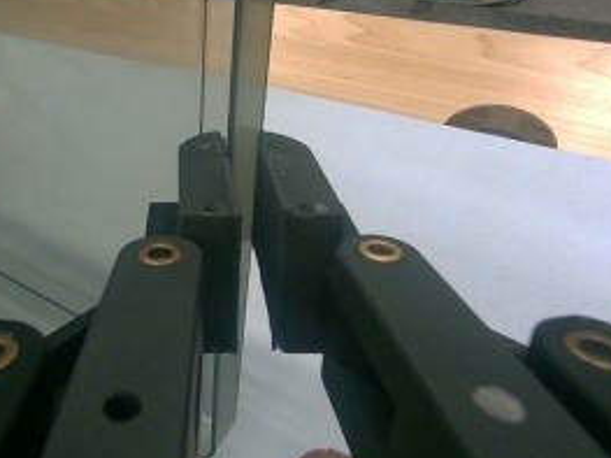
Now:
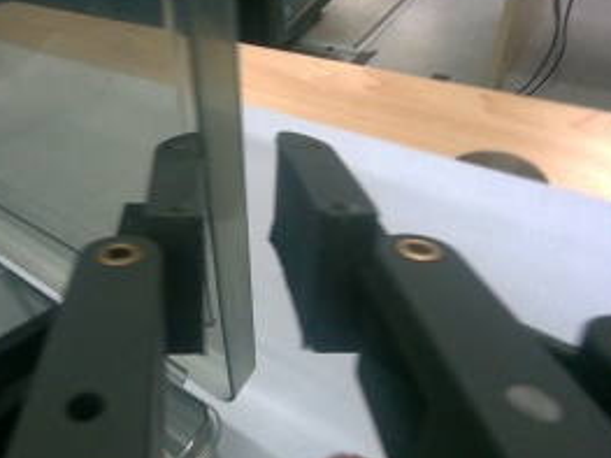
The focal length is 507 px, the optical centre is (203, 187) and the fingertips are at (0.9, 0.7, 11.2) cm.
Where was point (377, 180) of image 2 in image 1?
[362, 159]
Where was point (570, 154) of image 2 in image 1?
[578, 101]
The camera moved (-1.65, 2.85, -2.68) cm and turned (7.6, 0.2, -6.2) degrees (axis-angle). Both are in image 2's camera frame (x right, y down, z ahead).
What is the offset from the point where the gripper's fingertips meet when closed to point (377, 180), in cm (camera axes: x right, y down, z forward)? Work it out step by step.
In image 1: (362, 159)
Lens distortion: small
Without the rotation = (362, 159) rotated by (-7.6, -0.2, 6.2) degrees = (359, 244)
Parallax in y = 244 - 180 = 64 px
Pixels from centre = 244 - 187 = 57 px
Depth = (focal length × move down - pixels from centre × move ahead) / parallax = (507 × 2.85 - 57 × (-2.68)) / 64 = (1444.95 - (-152.76)) / 64 = 1597.71 / 64 = 25.0 cm
Right of the camera = (x - centre x) × depth / focal length = (377 - 203) × 25.0 / 507 = 8.6 cm
Down from the camera = (y - centre y) × depth / focal length = (180 - 187) × 25.0 / 507 = -0.3 cm
From the fingertips = (right, down, depth) - fingertips = (8.6, -0.3, 25.0) - (0.9, 0.7, 11.2) = (7.7, -1.0, 13.8) cm
Between the fingers? no
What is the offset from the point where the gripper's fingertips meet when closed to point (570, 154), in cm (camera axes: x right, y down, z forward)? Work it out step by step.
In image 1: (578, 101)
Lens distortion: small
Without the rotation = (578, 101) rotated by (-7.6, -0.2, 6.2) degrees = (576, 209)
Parallax in y = 209 - 154 = 55 px
Pixels from centre = 209 - 187 = 22 px
Depth = (focal length × move down - pixels from centre × move ahead) / parallax = (507 × 2.85 - 22 × (-2.68)) / 55 = (1444.95 - (-58.96)) / 55 = 1503.91 / 55 = 27.3 cm
Right of the camera ≈ 20.0 cm
Down from the camera ≈ -1.8 cm
From the fingertips = (right, down, depth) - fingertips = (20.0, -1.8, 27.3) - (0.9, 0.7, 11.2) = (19.1, -2.5, 16.1) cm
Between the fingers? no
